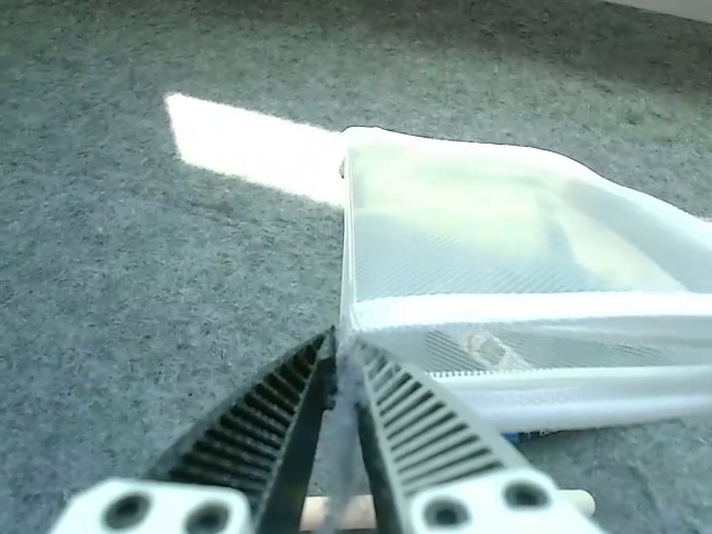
depth of the spot at pixel (701, 468)
Use centimeters. Digits only. -> 22.7
depth of the spot at pixel (317, 273)
Use centimeters. Digits only. -> 26.9
depth of the spot at pixel (218, 170)
Use centimeters. Digits only. -> 30.2
depth of the spot at pixel (630, 470)
Use centimeters. Digits only. -> 22.5
depth of the spot at pixel (611, 45)
Use centimeters. Digits only. -> 39.8
depth of the spot at pixel (105, 244)
Use centimeters. Digits only. -> 26.9
Work out how far the spot at pixel (70, 132) is from the camera's viewpoint. Use centimeters. Digits only. -> 30.9
Q: distance between the spot at pixel (611, 45) and the spot at pixel (630, 470), in centimeters? Digits only. -> 32.7
